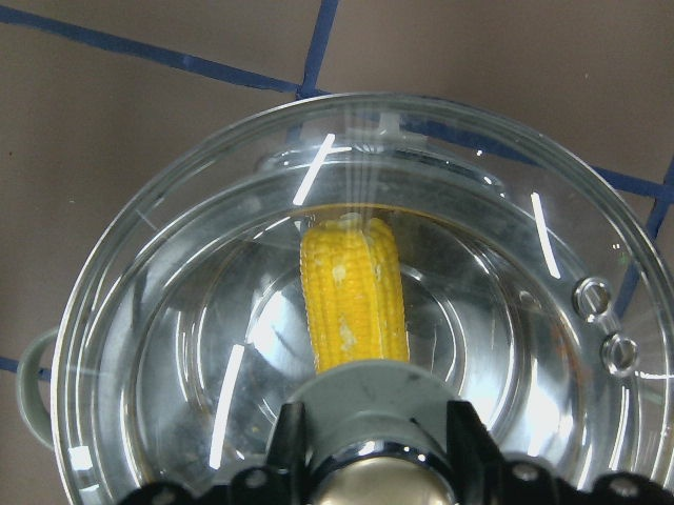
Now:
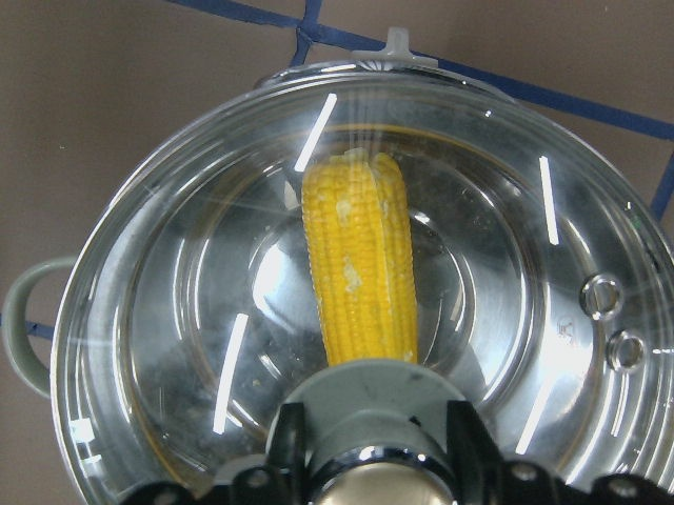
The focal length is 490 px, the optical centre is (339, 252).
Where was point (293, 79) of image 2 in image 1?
[293, 161]
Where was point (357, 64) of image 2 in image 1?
[352, 147]
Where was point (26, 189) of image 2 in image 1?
[37, 241]
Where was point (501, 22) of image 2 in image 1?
[489, 87]
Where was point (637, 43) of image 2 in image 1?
[618, 107]
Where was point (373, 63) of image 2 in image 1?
[366, 146]
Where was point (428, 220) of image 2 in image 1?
[420, 277]
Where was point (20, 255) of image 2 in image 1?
[29, 303]
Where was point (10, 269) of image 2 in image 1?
[18, 317]
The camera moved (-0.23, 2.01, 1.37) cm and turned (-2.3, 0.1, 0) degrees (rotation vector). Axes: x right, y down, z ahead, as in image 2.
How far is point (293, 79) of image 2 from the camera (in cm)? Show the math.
In image 1: (293, 161)
Lens distortion: small
With the camera's turn undone = (293, 161) rotated by (2.3, -0.1, 0) degrees = (292, 140)
Parallax in y = 140 - 79 = 61 px
Pixels from centre = 140 - 252 = -112 px
Depth = (focal length * move down - pixels from centre * move ahead) / parallax = (490 * 2.01 - (-112) * 1.37) / 61 = (984.9 - (-153.44)) / 61 = 1138.34 / 61 = 18.7 cm
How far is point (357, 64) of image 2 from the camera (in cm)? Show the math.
In image 1: (352, 147)
Lens distortion: small
With the camera's turn undone = (352, 147) rotated by (2.3, -0.1, 0) degrees = (351, 126)
Parallax in y = 126 - 64 = 62 px
Pixels from centre = 126 - 252 = -126 px
Depth = (focal length * move down - pixels from centre * move ahead) / parallax = (490 * 2.01 - (-126) * 1.37) / 62 = (984.9 - (-172.62)) / 62 = 1157.52 / 62 = 18.7 cm
